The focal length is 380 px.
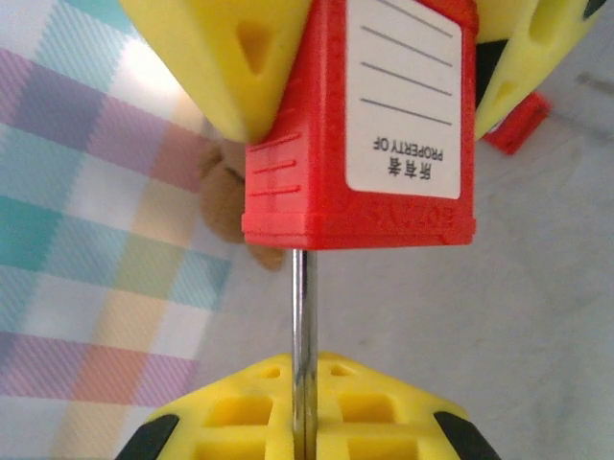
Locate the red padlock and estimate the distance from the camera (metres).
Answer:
(373, 125), 0.055 metres

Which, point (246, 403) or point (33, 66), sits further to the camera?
point (33, 66)

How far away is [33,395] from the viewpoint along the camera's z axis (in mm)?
526

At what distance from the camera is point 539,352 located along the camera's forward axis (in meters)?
0.203

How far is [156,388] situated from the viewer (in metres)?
0.603

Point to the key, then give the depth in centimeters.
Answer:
(302,317), 5.4 centimeters

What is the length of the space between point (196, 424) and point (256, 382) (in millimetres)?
16

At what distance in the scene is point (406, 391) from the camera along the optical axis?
7.0 centimetres

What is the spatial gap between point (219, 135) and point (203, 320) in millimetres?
302

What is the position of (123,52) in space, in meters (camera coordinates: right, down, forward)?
(-0.249, -0.250, 0.521)

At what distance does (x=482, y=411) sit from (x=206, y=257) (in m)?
0.475

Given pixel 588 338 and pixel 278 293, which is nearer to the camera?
pixel 588 338

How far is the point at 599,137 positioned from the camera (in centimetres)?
21.1

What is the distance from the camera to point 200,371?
592 millimetres

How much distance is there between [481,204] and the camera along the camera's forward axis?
26.2 centimetres

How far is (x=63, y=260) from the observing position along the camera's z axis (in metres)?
0.521

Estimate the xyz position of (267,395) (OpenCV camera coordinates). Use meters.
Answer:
(-0.006, 0.031, 0.070)

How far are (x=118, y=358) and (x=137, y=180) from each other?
27.3 centimetres

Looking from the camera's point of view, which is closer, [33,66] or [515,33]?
[515,33]
